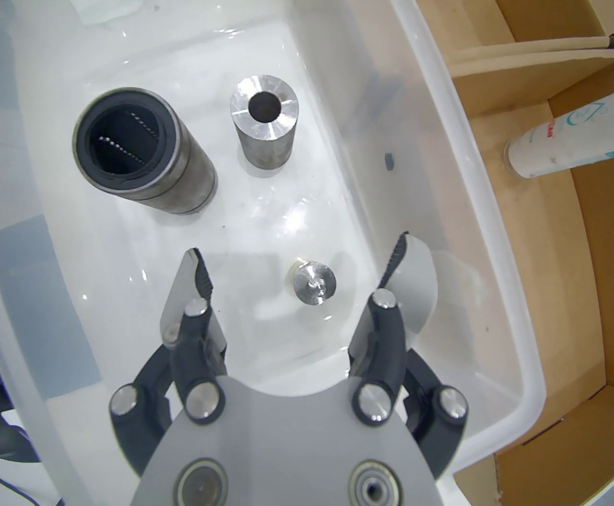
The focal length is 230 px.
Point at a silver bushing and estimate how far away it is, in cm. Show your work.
Pixel: (265, 120)
Edge pixels: (234, 122), (296, 122)
Apparent size = 296 - 234 = 62 px
Physical size ≈ 3.5 cm
Depth = focal length * physical size / apparent size = 230 * 3.5 / 62 = 13.0 cm
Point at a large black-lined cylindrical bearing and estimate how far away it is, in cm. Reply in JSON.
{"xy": [143, 149], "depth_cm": 13.0}
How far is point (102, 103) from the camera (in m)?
0.104
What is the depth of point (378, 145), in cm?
13.1
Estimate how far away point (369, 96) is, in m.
0.123
